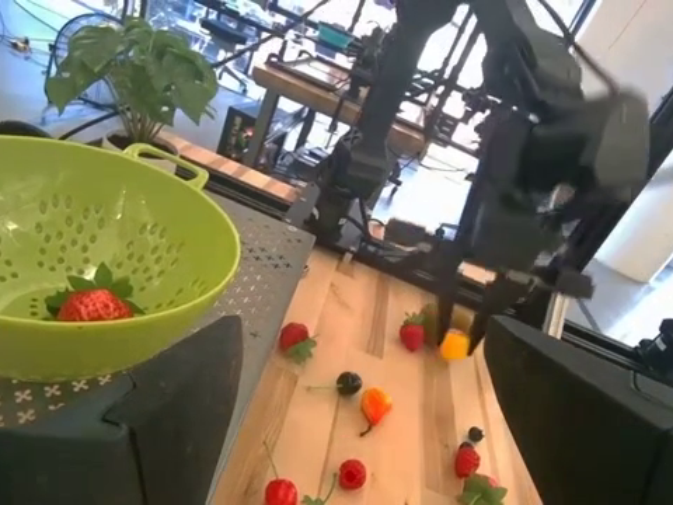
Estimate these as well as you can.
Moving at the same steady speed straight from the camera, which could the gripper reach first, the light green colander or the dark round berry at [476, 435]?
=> the light green colander
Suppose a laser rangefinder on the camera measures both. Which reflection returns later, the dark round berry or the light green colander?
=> the dark round berry
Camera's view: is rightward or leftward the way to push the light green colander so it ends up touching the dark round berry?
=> rightward
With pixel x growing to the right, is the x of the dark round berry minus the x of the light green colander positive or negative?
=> positive
